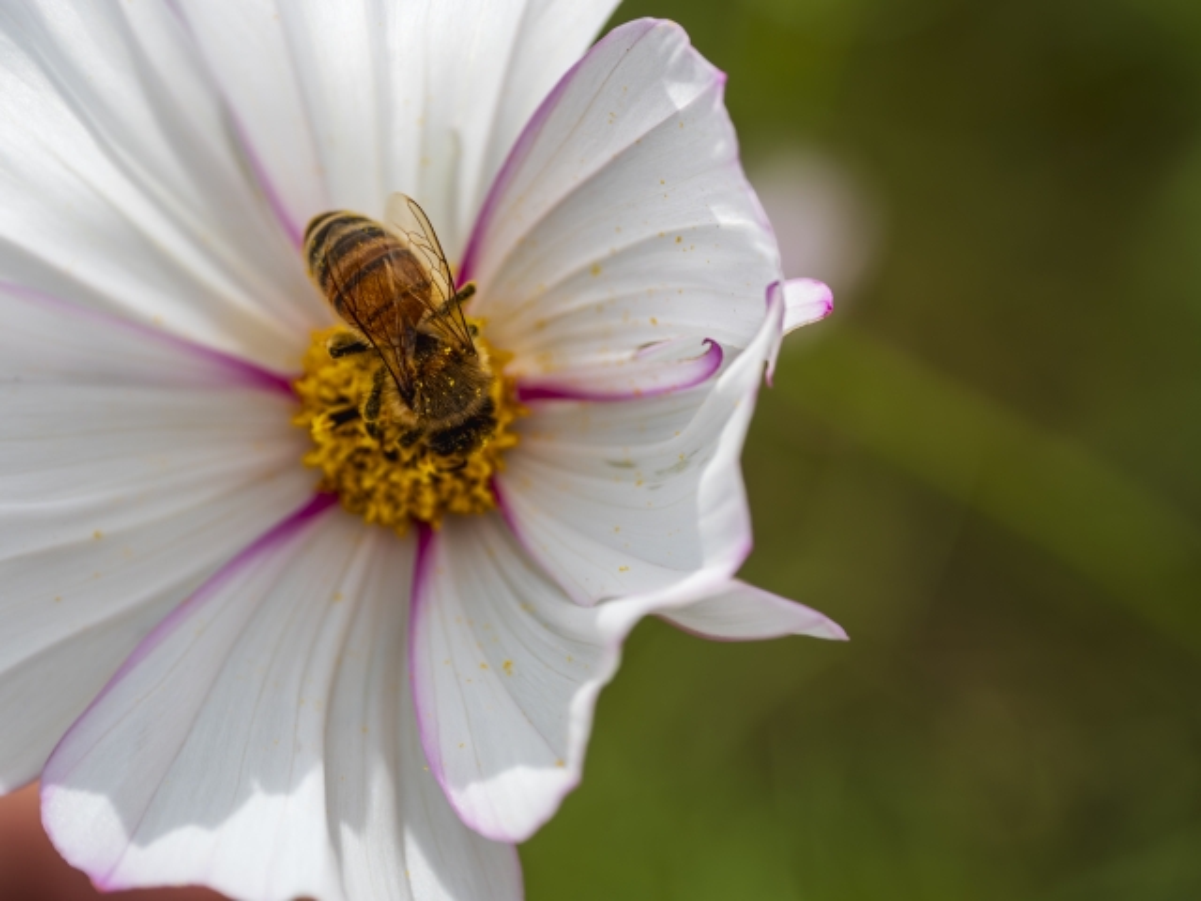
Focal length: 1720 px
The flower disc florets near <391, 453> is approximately 1.1 centimeters in width.
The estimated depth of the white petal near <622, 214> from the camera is 8.1 centimeters.
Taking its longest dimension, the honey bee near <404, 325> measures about 1.3 centimeters.
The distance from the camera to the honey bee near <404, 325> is 8.4 centimeters.
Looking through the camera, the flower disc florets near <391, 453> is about 8.8 centimeters away.
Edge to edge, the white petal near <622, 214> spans 1.7 centimeters.
